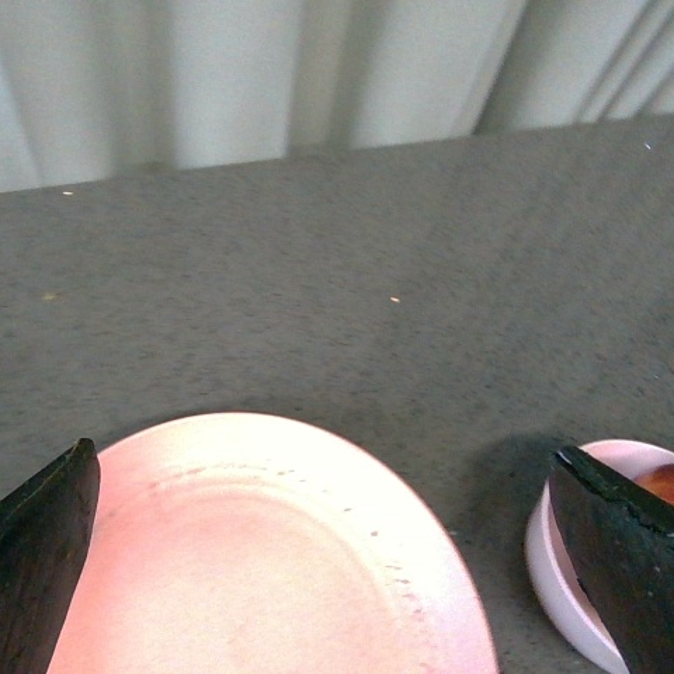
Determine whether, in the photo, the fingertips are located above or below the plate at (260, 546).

above

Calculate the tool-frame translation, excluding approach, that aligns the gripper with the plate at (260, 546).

1.2 cm to the left / 16.5 cm down

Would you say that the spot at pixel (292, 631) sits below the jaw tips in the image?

yes

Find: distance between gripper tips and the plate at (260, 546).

approx. 20.4 cm

